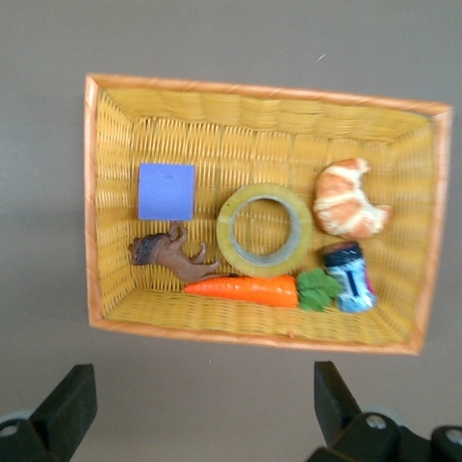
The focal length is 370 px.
Measured from the fingertips, the brown toy animal at (167, 254) is 29.8 centimeters away.
From the lens, the small can at (352, 280) is about 43.9 centimeters away.
The left/right displacement of the small can at (352, 280) relative to the tool tip is 15.8 centimeters right.
